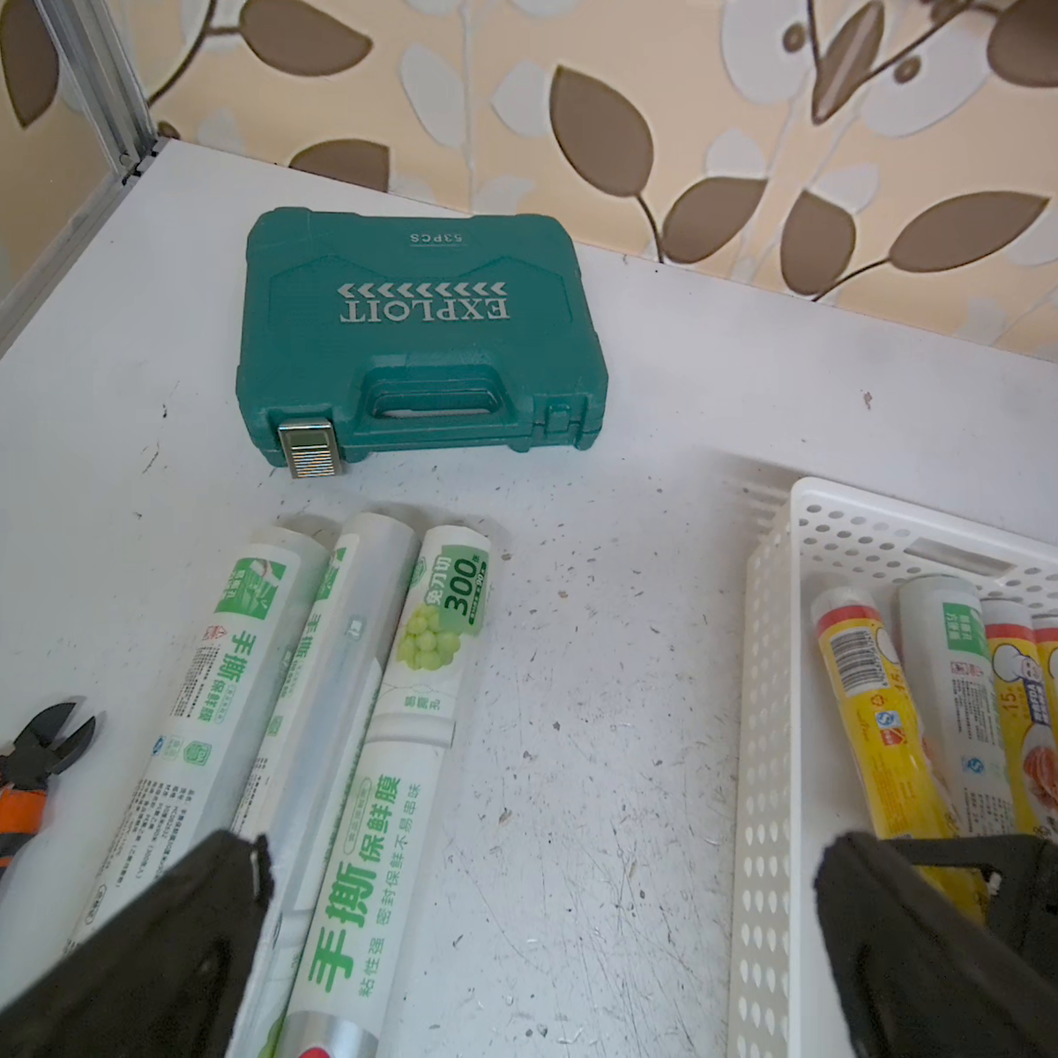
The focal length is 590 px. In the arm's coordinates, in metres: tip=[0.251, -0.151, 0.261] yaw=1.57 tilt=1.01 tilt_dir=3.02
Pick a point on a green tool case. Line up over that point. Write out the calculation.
Green tool case: at (418, 336)
Going straight down, the gripper lands at: (452, 882)
Error right in the image ≈ -0.050 m
Error up in the image ≈ 0.303 m
Image right, in the arm's axes = (cos(yaw), sin(yaw)) = (cos(1.57), sin(1.57)) = (0.001, 1.000)
Image up, in the arm's axes = (-sin(yaw), cos(yaw)) = (-1.000, 0.001)
Move = error right × image right + error up × image up = -0.050 × (0.001, 1.000) + 0.303 × (-1.000, 0.001) = (-0.303, -0.050) m
New position = tip + move = (0.251, -0.151) + (-0.303, -0.050) = (-0.052, -0.201) m
Distance to move = √((-0.303)² + (-0.050)²) = 0.307 m
Lined up before the move (within 0.02 m)? 0.307 ≥ 0.02, so no
